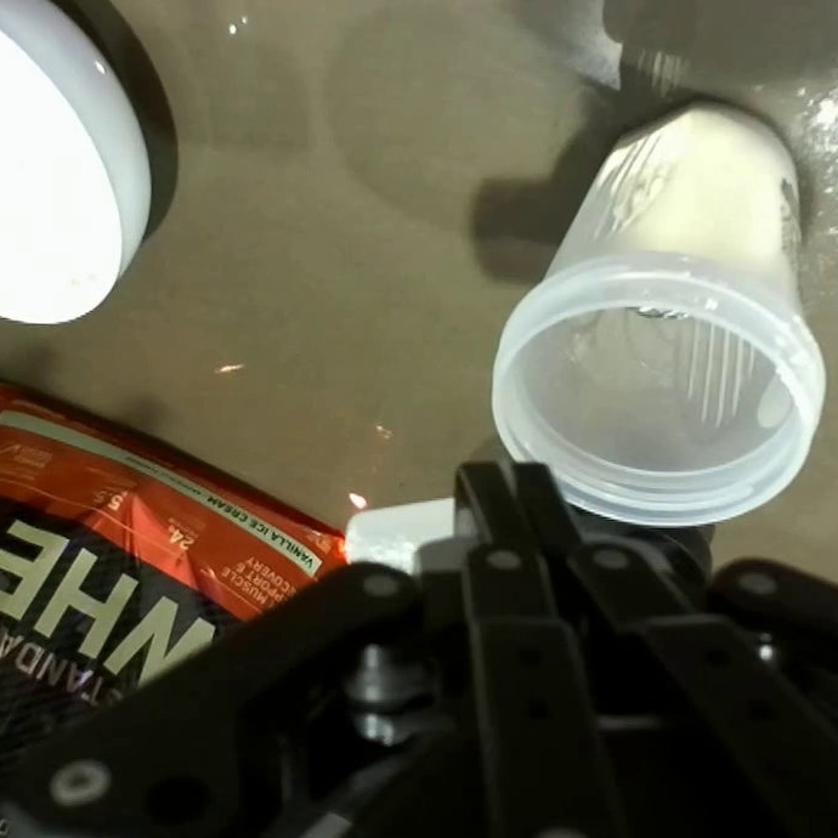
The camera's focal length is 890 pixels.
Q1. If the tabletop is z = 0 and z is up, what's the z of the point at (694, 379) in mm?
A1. 85 mm

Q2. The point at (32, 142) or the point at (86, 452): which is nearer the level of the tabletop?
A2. The point at (86, 452)

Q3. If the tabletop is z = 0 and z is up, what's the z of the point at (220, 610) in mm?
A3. 93 mm

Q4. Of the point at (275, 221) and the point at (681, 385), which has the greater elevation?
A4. The point at (681, 385)

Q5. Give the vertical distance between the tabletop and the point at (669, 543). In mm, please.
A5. 37 mm

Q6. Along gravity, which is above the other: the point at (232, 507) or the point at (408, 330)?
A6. The point at (232, 507)

